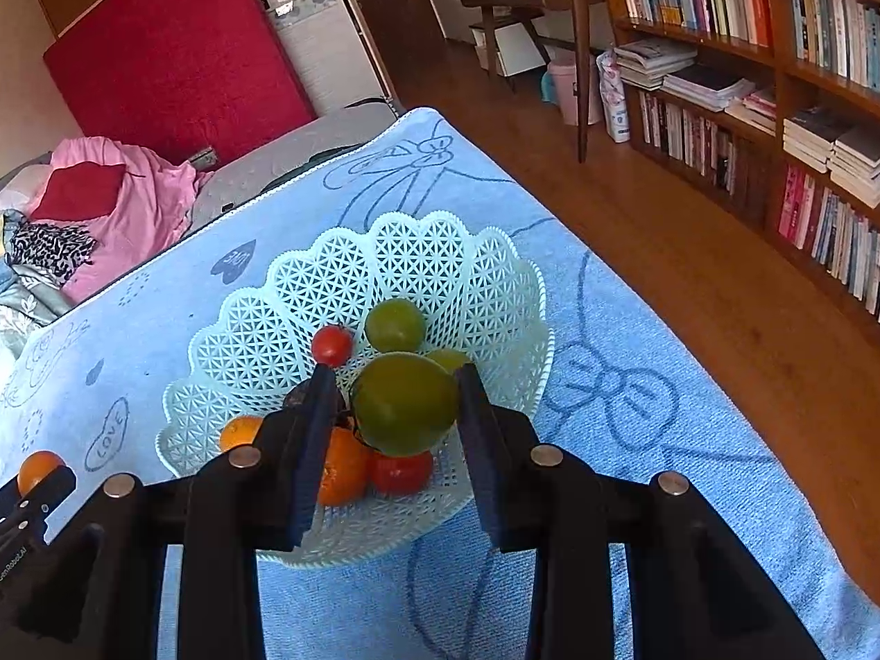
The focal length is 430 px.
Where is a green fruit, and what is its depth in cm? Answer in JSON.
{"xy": [402, 398], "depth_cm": 10.8}
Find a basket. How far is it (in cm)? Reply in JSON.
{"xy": [483, 299], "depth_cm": 23.3}
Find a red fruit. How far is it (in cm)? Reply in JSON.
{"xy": [394, 477], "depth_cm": 17.0}
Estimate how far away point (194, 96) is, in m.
2.698
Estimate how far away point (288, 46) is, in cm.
290.1
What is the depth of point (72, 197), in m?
1.506
